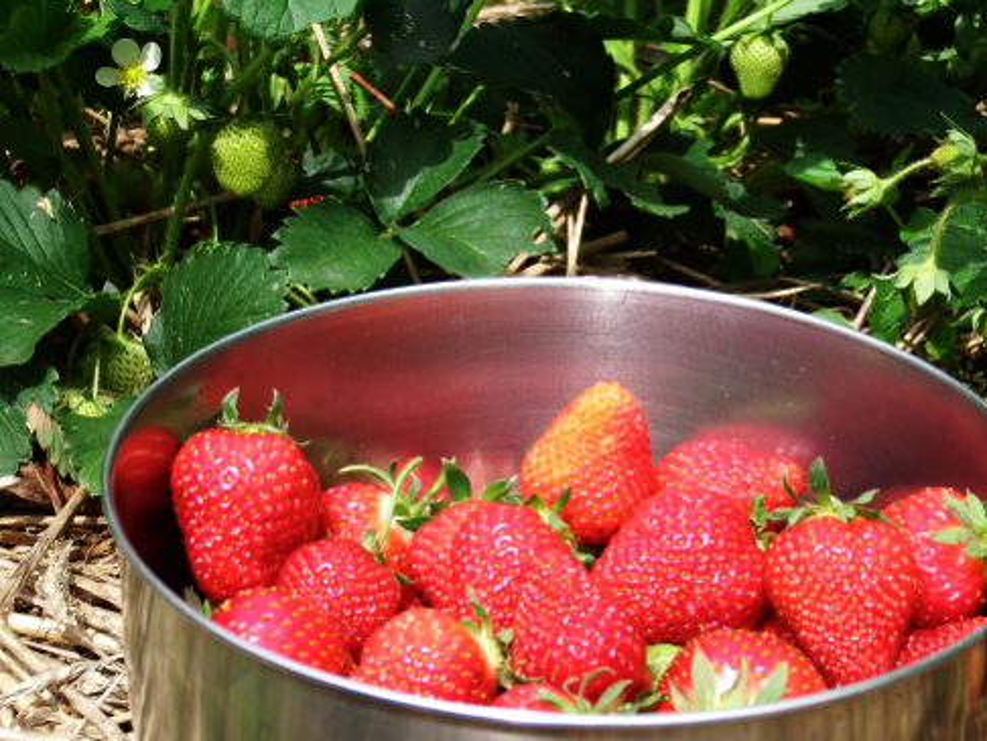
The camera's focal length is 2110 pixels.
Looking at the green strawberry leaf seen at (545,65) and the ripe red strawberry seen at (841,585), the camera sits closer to the ripe red strawberry.
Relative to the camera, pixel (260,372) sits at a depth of 525 millimeters.
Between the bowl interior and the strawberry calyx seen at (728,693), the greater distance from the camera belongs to the bowl interior.
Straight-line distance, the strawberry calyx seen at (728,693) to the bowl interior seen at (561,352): 150 millimeters.
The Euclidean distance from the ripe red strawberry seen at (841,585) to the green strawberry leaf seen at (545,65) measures 238 millimeters.
